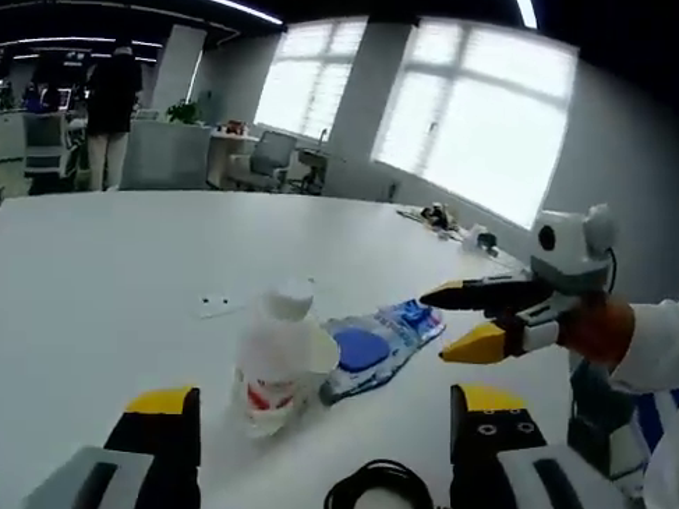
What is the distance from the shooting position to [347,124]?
10.066 ft

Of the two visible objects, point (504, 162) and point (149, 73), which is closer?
point (504, 162)

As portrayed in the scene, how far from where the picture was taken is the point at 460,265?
3.474ft

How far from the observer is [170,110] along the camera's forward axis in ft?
9.03

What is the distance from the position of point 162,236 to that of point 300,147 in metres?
3.29

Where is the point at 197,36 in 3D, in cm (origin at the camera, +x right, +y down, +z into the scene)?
(-265.3, -421.5, 399.4)

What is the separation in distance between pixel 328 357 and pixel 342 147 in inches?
123.37

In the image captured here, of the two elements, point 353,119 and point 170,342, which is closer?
point 170,342

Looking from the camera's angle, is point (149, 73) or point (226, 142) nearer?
point (226, 142)

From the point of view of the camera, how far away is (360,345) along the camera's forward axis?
43.4 cm

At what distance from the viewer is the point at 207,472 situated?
0.639ft

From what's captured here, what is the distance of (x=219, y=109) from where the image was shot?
4914 millimetres

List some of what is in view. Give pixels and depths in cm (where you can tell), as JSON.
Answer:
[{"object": "white table", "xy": [94, 264], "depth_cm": 38.0}, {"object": "white paper cup", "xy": [319, 347], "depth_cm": 30.6}, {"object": "clear plastic bottle", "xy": [272, 373]}, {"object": "coiled black cable", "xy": [382, 508]}, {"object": "blue packet", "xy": [379, 338], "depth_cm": 47.0}]

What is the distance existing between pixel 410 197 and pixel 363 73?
1.55 meters

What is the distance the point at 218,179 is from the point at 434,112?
2.64 m

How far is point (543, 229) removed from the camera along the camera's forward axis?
0.729ft

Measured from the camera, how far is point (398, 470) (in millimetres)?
245

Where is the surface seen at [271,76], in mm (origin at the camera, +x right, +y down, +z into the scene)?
(-1043, -2829, 3944)
